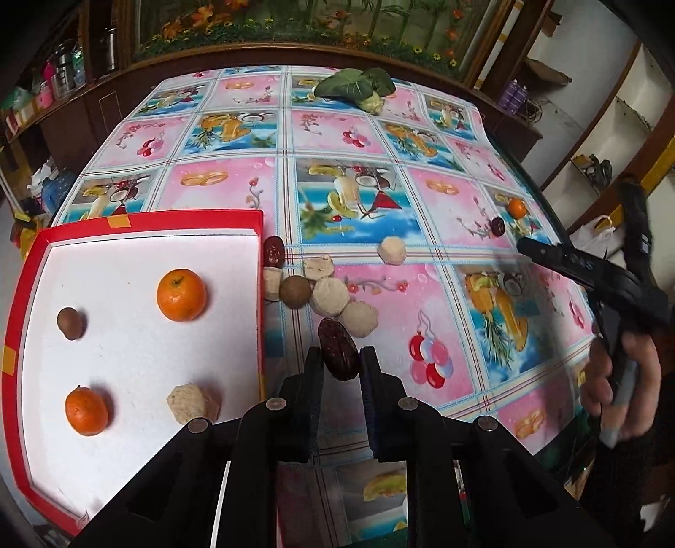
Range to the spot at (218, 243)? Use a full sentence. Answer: The distance from the camera to the spot at (218, 243) is 203 millimetres.
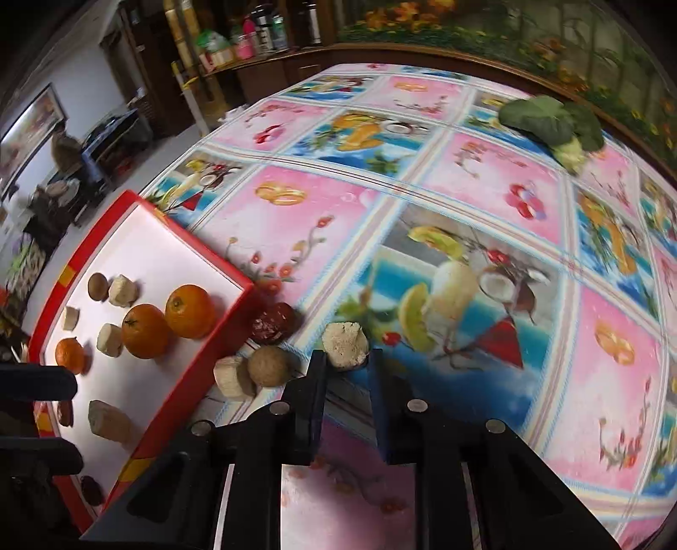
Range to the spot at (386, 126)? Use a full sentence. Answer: The distance from the camera to the spot at (386, 126) is 246 millimetres.
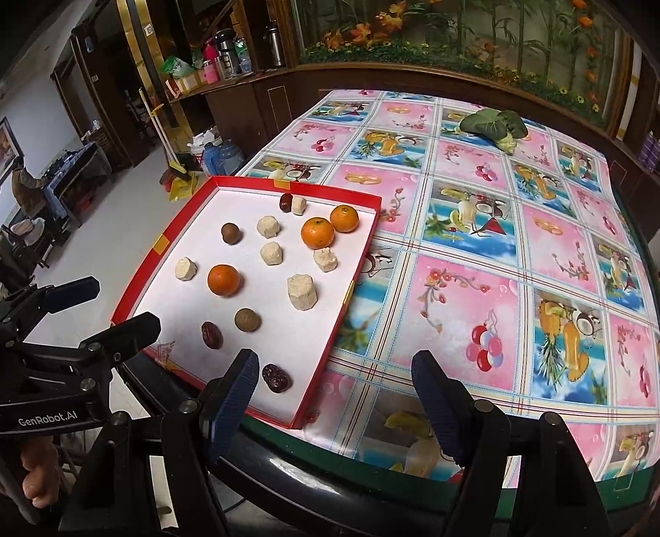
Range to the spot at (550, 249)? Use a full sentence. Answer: The distance from the camera to the spot at (550, 249) is 260 millimetres.
